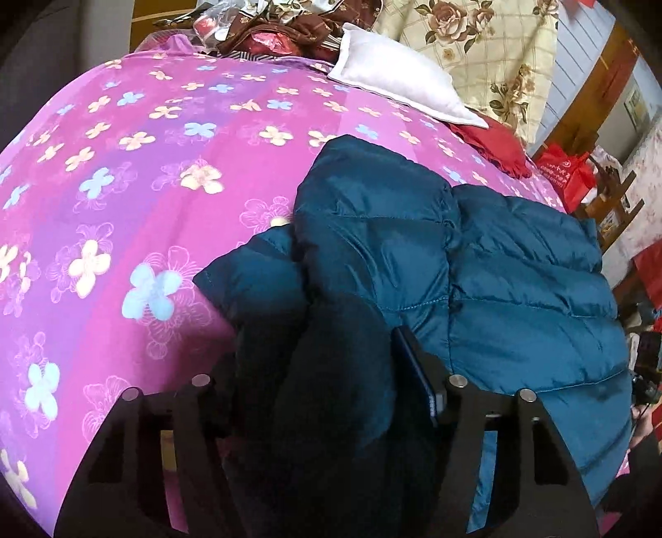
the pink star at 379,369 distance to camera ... No pink star in view.
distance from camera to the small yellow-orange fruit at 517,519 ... Can't see any small yellow-orange fruit.
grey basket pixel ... Not in this picture.
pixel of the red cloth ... 492,145
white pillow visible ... 1.
